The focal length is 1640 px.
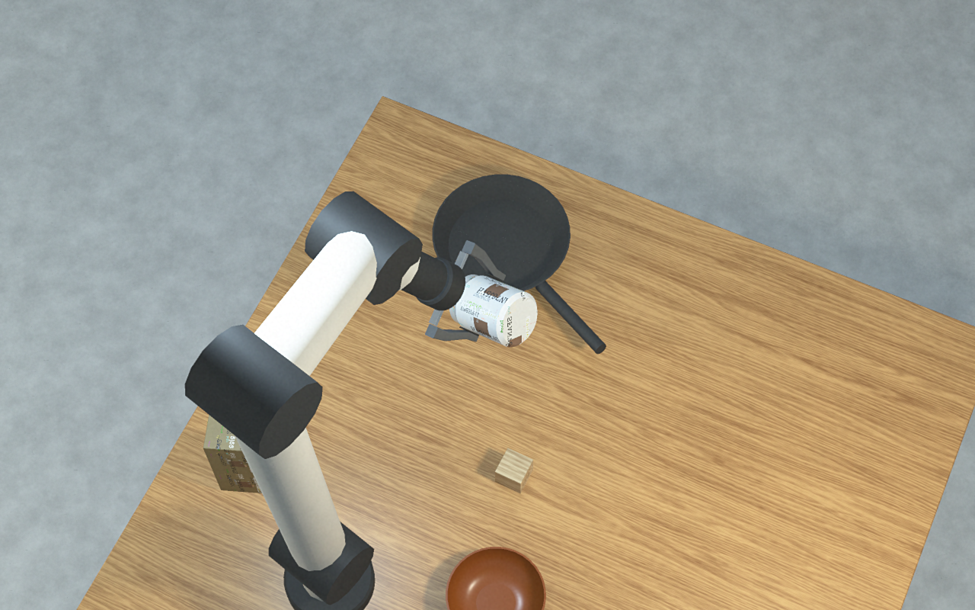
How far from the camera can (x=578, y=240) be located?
2.885 metres

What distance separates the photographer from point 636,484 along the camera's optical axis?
2675 millimetres

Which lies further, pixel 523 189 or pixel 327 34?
pixel 327 34

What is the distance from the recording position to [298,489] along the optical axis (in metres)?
2.105

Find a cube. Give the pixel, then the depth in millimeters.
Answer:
[513,470], 2639 millimeters

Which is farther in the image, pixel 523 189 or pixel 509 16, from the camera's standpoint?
pixel 509 16

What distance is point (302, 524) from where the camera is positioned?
2.223m

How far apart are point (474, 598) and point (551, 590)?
4.86 inches

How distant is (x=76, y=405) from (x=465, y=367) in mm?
1144

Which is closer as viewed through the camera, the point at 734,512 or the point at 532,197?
the point at 734,512

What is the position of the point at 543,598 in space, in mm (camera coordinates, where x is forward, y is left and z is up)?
(2548, -87, -455)

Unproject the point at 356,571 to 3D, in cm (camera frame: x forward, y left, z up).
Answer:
(246.8, 19.6, -40.0)

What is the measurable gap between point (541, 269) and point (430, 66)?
1.214 meters

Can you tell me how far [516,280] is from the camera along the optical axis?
2846 mm

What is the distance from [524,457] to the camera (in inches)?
104.31

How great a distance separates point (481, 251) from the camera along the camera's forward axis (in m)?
2.371

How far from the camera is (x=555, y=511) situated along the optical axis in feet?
8.712

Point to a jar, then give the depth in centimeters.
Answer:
[496,310], 238.0 centimeters

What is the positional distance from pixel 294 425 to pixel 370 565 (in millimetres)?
729
